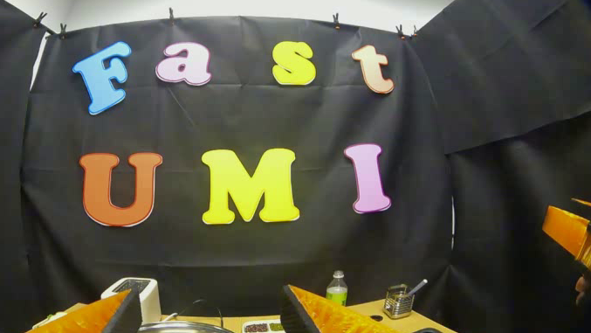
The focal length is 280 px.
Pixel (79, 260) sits 711 mm from the camera.
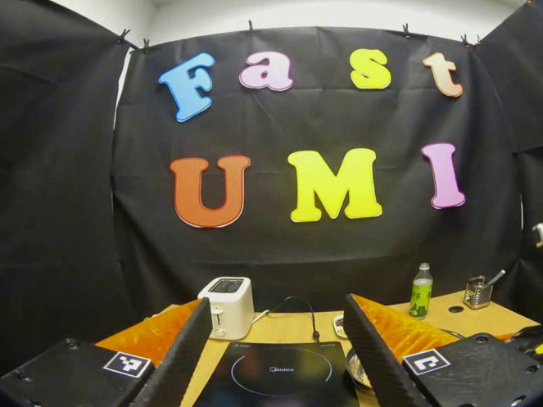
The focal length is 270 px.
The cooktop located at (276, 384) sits 370 mm from the camera.
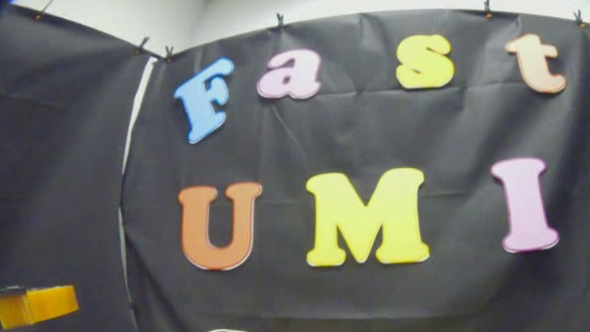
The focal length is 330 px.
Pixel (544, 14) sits 979 mm from the camera.
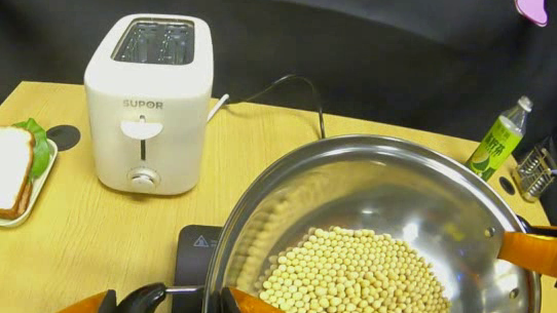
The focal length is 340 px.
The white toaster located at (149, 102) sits 251 mm from the camera.
